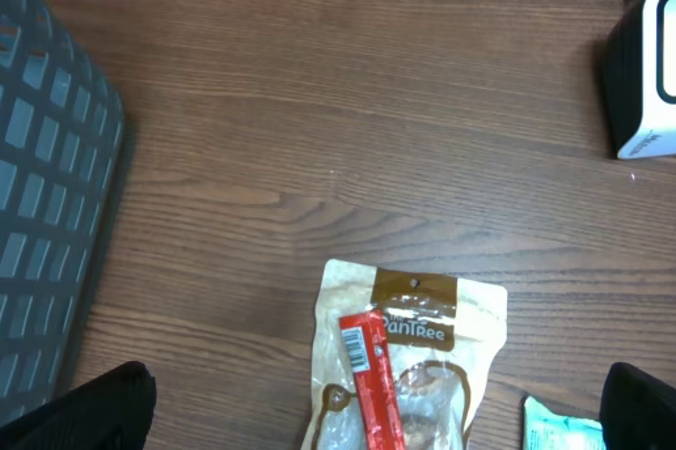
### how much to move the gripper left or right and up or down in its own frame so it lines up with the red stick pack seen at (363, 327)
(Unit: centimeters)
The gripper should go 0.7 centimeters to the left and 13.3 centimeters down.

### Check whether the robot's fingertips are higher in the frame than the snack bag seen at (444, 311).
No.

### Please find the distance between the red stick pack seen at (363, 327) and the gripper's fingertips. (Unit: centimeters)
Something like 23.3 centimeters.

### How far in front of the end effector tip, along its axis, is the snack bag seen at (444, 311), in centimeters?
Estimated 21.0 centimeters.

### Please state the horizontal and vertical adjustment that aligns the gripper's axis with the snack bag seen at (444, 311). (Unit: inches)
To line the gripper up with the snack bag seen at (444, 311) in its own frame, it should move 2.3 inches to the right and 5.2 inches down.

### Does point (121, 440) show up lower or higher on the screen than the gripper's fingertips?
Point (121, 440) is lower in the camera image.

